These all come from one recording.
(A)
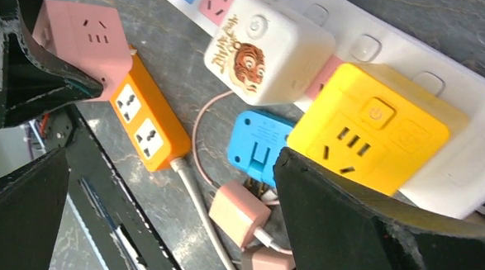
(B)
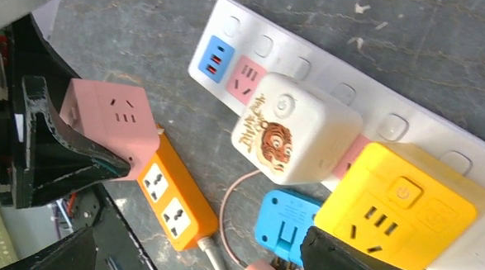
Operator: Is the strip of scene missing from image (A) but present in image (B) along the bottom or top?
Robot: Top.
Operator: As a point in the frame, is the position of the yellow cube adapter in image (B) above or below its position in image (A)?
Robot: Below.
